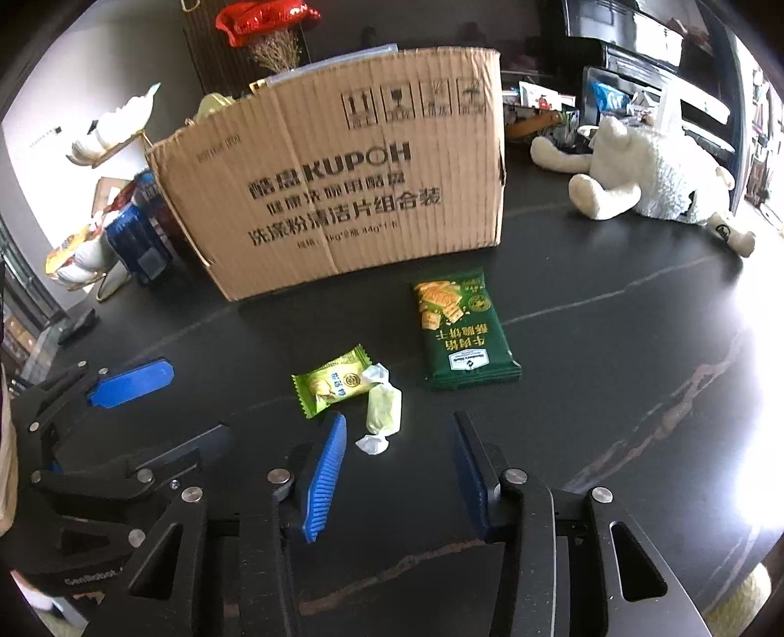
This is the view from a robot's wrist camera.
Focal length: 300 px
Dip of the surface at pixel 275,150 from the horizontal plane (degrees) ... 89
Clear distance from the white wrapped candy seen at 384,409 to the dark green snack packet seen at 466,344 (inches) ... 0.7
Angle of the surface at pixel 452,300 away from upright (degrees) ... 87
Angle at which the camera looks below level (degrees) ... 49
